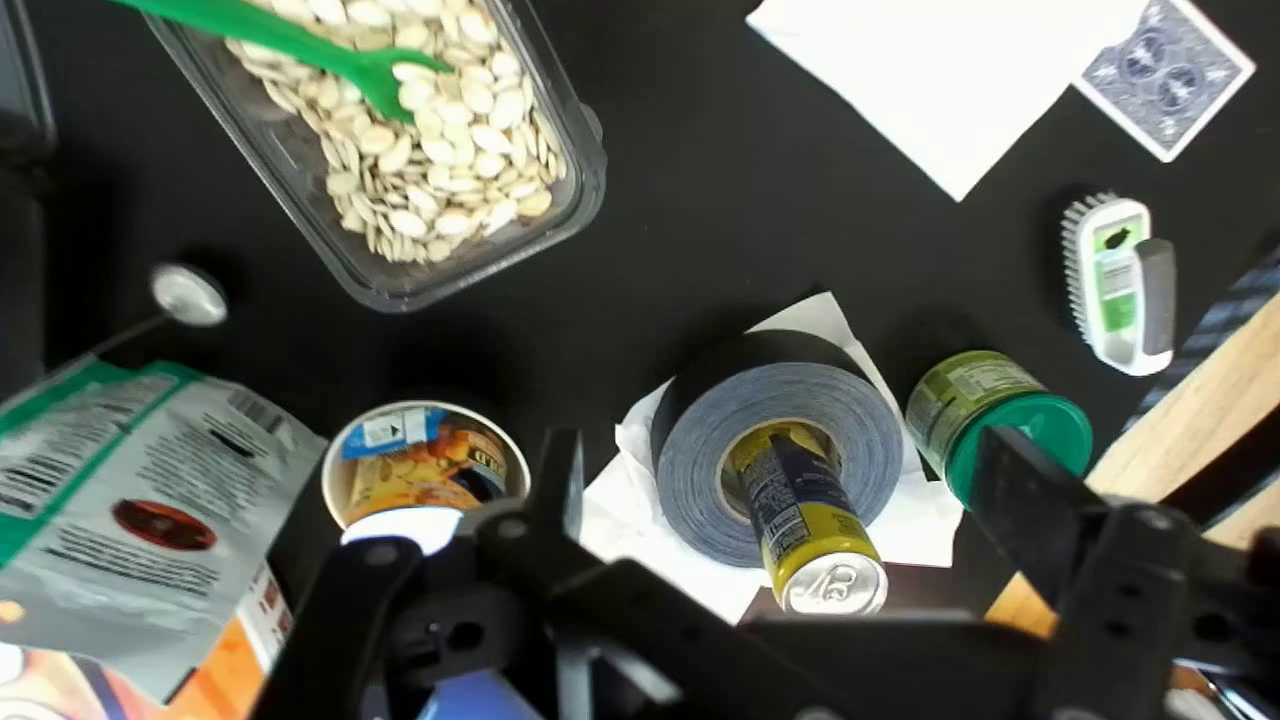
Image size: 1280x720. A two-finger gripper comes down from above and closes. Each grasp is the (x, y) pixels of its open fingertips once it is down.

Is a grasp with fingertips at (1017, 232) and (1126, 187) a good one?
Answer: No

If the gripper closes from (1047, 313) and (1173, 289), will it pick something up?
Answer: Yes

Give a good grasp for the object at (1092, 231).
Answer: [[1047, 253], [1157, 205]]

